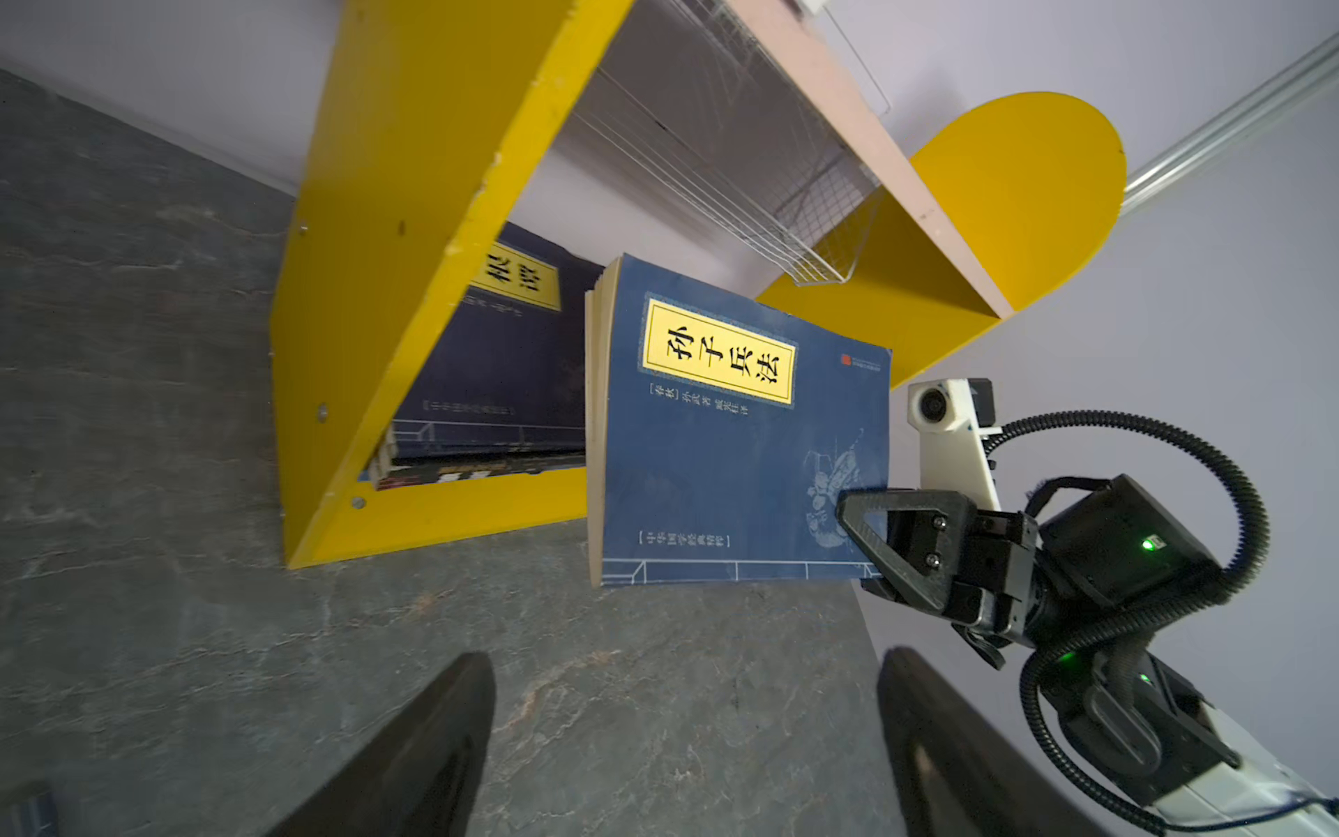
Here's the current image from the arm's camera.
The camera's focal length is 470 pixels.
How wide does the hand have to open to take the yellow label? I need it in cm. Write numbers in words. three centimetres
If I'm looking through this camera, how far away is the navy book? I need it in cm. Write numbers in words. twenty-three centimetres
